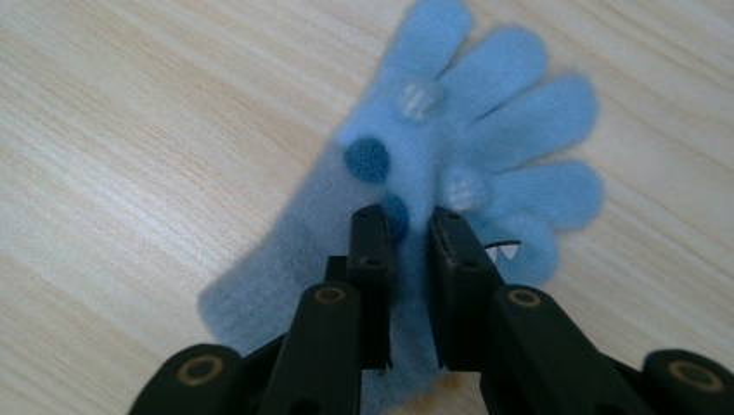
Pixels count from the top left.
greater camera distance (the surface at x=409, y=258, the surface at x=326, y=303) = The surface at x=409, y=258.
